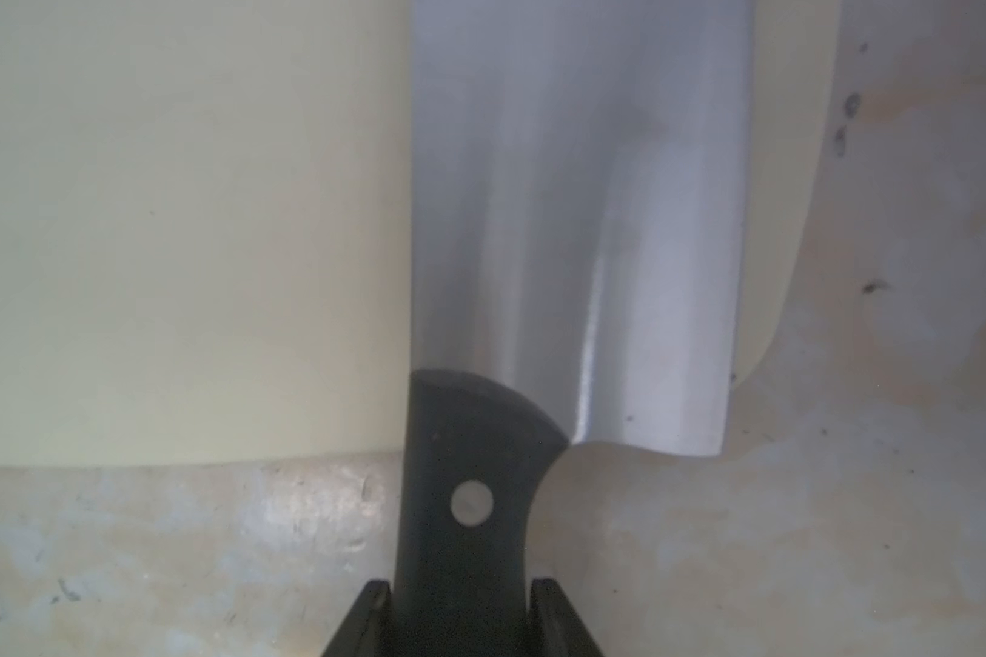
> Where's the cutting board at x=136, y=220 relative to the claw, left or right? Answer in a sentence.
The answer is left.
> From the tips of the fingers, how far forward along the approach axis is the cutting board at x=136, y=220? Round it. Tell me briefly.
About 3 centimeters, forward only.
> If I want the fingers aimed exactly at the handle at x=464, y=471, how do I shift them without going forward? Round it. Reply in plain English.
0 centimeters to the right and 3 centimeters up, then it's aligned.
